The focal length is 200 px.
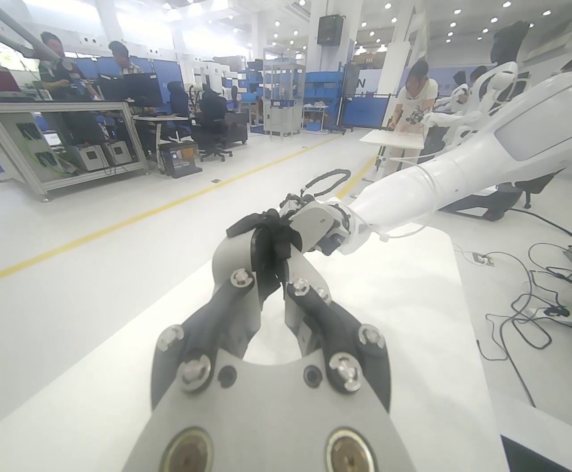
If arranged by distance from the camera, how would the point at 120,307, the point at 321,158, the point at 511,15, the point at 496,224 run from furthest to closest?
1. the point at 511,15
2. the point at 321,158
3. the point at 496,224
4. the point at 120,307

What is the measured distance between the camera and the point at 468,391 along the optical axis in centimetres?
31.6

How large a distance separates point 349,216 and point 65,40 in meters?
6.159

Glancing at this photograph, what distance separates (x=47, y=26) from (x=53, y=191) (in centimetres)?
365.2

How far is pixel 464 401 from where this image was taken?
1.002 ft

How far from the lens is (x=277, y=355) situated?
356mm

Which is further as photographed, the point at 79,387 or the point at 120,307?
the point at 120,307

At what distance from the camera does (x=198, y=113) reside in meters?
3.352

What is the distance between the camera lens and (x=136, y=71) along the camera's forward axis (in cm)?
255.7

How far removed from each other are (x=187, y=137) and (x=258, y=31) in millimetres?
4304

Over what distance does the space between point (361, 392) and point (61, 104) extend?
3.265m

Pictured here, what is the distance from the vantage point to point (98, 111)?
92.40 inches

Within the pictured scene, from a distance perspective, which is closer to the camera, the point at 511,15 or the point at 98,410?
the point at 98,410

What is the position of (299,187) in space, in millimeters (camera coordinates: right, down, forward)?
(322, -620, 2612)

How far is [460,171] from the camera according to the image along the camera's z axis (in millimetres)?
306

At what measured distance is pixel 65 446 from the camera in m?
0.260

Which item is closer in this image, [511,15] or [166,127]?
[166,127]

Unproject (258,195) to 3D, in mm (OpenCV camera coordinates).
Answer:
(-202, -455, 2362)

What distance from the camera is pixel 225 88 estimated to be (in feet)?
12.985

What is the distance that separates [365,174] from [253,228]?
335.5 cm

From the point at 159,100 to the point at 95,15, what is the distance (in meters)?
3.616

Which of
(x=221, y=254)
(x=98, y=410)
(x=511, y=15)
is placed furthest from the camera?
(x=511, y=15)

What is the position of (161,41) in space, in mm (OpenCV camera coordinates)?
(-2634, -4473, 4630)
